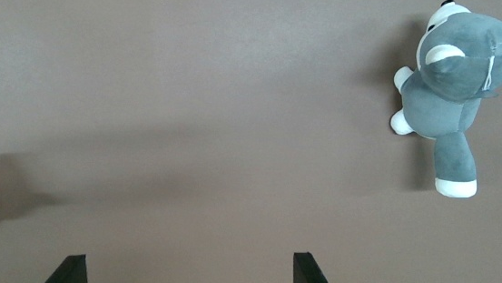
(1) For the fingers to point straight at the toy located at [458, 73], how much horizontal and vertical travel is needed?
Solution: You'd go 32.3 cm right and 10.0 cm up.
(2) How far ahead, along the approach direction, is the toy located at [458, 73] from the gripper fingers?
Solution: 28.6 cm along the approach axis.
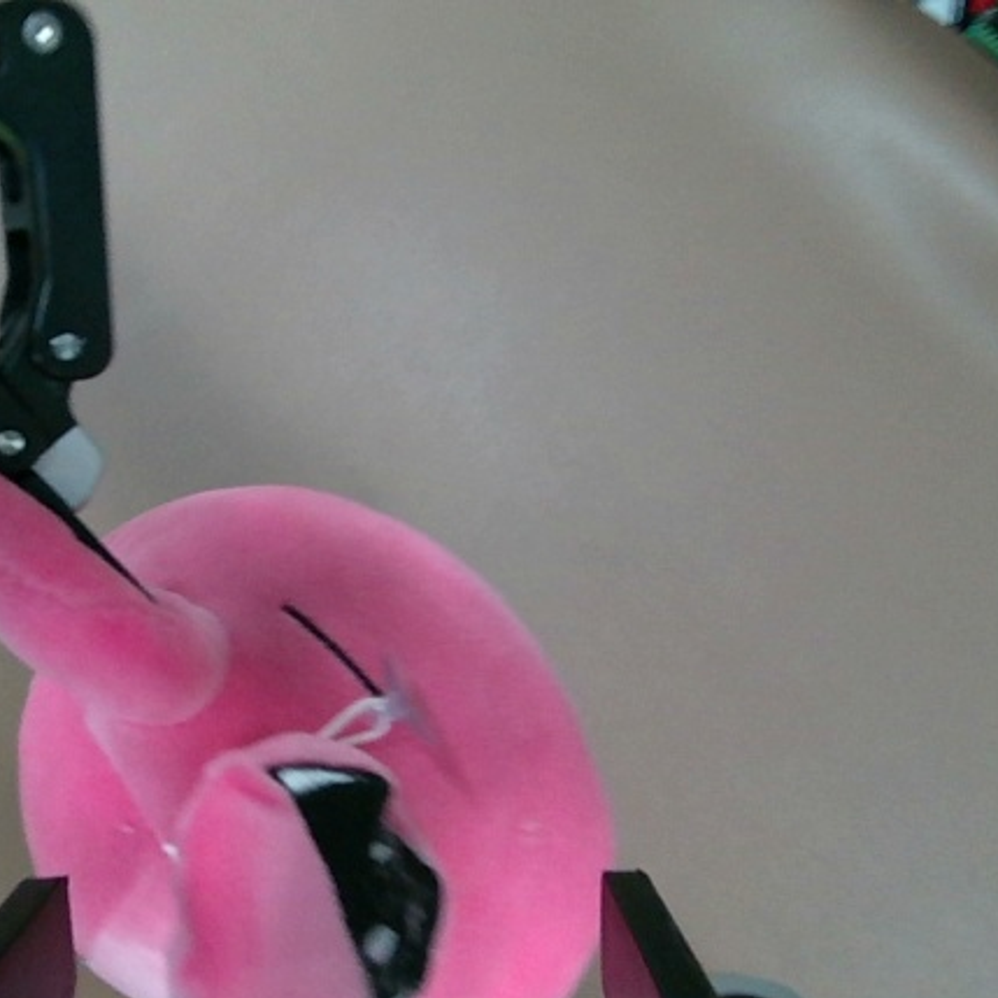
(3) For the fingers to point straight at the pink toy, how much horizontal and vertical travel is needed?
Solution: You'd go 0.5 cm left and 1.3 cm up.
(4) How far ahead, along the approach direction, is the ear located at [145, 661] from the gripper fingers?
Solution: 1.7 cm along the approach axis.
